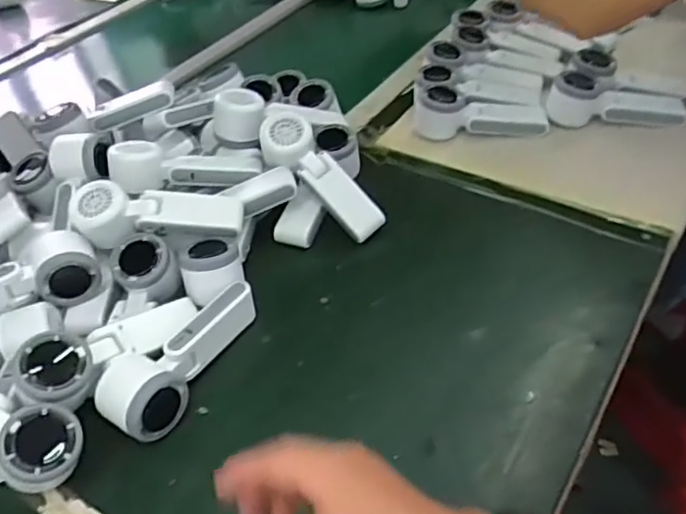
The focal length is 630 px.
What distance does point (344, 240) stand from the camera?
683 millimetres

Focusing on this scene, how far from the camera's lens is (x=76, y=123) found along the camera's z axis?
0.74m

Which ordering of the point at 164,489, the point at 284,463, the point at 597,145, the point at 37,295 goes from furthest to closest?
the point at 597,145
the point at 37,295
the point at 164,489
the point at 284,463

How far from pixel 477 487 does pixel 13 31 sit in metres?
1.42

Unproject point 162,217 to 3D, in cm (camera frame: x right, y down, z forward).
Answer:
(-17.8, -3.9, 62.0)

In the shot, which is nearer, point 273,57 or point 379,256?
point 379,256

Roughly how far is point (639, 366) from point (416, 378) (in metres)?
0.69

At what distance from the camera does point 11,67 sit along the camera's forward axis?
1138 mm

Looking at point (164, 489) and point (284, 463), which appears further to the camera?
point (164, 489)

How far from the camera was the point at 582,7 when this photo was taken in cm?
66.4

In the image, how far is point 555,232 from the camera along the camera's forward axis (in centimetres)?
67.4

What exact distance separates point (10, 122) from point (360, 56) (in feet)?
2.23

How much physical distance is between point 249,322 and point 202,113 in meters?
0.30

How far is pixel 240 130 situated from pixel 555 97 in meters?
0.39

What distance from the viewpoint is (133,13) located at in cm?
131.0

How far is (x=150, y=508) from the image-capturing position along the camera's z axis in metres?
0.48

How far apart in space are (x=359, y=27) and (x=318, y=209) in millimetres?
650

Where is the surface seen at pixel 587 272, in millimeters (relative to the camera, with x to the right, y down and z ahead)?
(249, 16, 638)

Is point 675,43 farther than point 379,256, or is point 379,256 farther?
point 675,43

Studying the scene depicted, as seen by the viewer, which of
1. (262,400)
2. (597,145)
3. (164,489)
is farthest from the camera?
(597,145)

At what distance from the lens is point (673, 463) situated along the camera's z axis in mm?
1087

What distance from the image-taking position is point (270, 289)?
2.100 ft

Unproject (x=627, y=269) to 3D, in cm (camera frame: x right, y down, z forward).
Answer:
(27.6, 1.2, 60.9)
